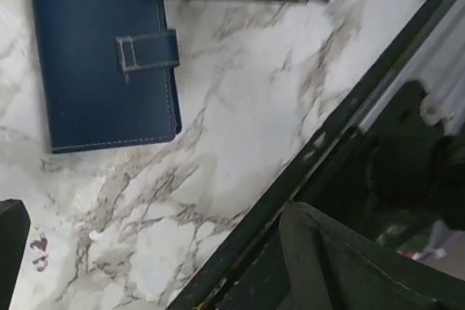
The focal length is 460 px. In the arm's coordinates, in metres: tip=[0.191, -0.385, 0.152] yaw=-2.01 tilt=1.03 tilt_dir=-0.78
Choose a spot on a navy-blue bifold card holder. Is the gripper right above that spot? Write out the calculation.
Navy-blue bifold card holder: at (108, 53)
Spot straight below the gripper: (50, 200)
Gap right in the image: about 0.024 m
Gap up in the image: about 0.084 m
Image right, in the arm's axes = (cos(yaw), sin(yaw)) = (cos(-2.01), sin(-2.01)) = (-0.425, -0.905)
Image up, in the arm's axes = (-sin(yaw), cos(yaw)) = (0.905, -0.425)
Move = gap right * image right + gap up * image up = 0.024 * (-0.425, -0.905) + 0.084 * (0.905, -0.425) = (0.066, -0.057) m
New position = tip + move = (0.191, -0.385) + (0.066, -0.057) = (0.257, -0.442) m
Length of the move = sqrt(0.066^2 + (-0.057)^2) = 0.087 m
Lined up (within 0.02 m)? 0.087 >= 0.02, so no
